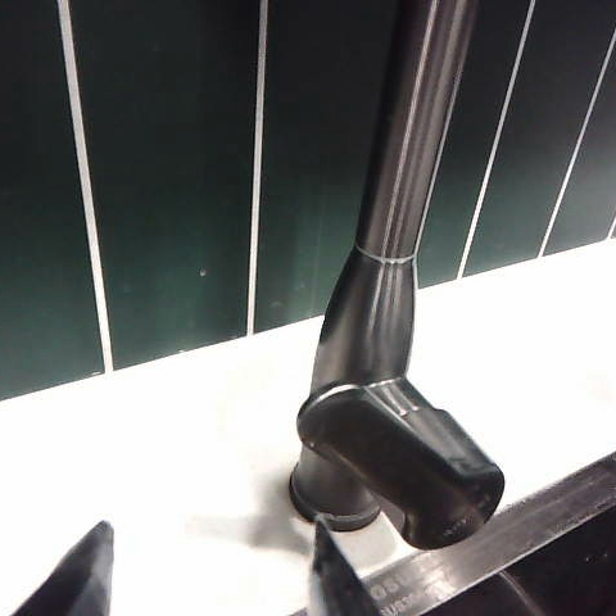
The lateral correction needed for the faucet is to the right.
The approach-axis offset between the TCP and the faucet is 6.4 cm.
